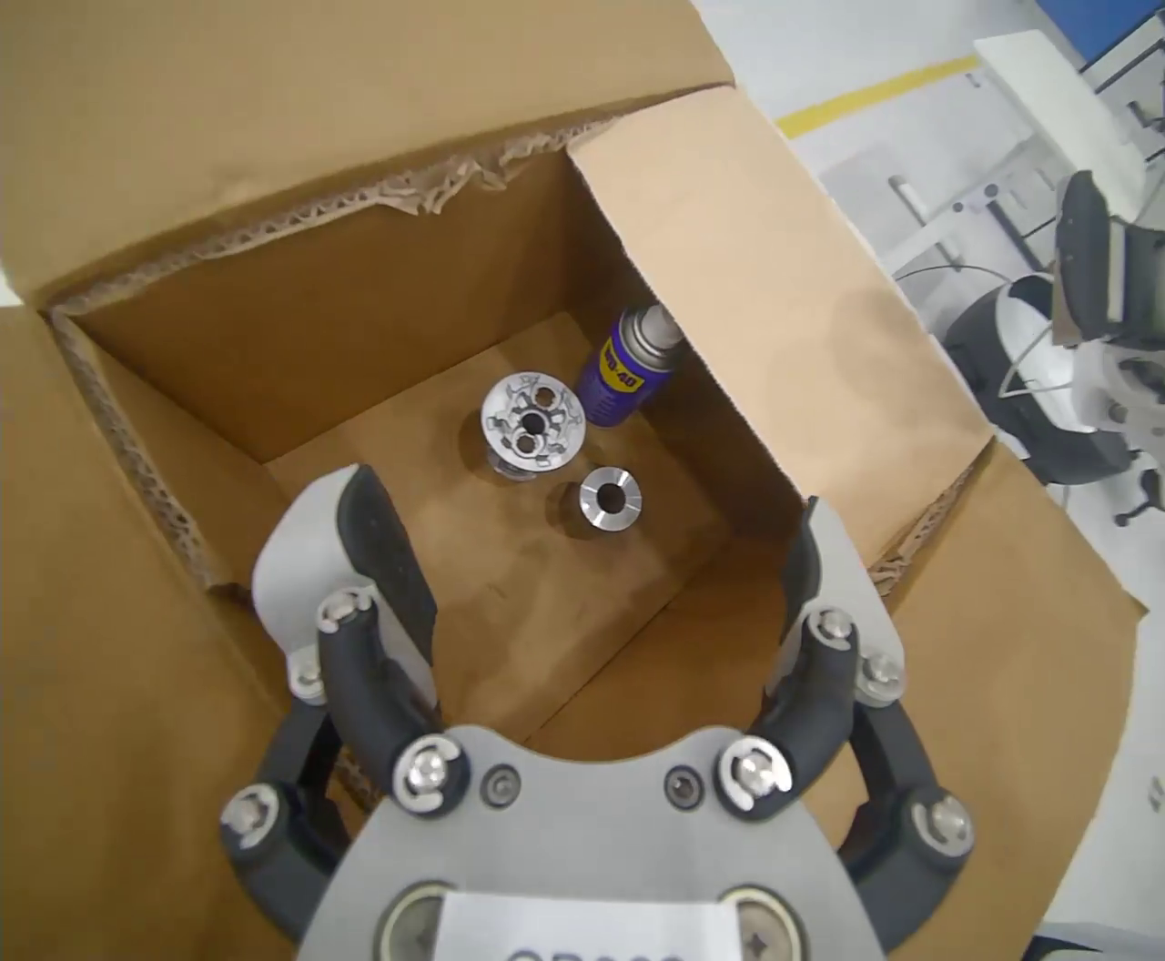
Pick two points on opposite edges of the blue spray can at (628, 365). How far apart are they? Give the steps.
Real span ≈ 4.0 cm
Edge pixels: (601, 346), (658, 387)
Span in the image = √((658 - 601)² + (387 - 346)²) = 70 px
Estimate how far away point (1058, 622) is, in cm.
18.6
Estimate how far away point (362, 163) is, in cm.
13.7
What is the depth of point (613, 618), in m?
0.29
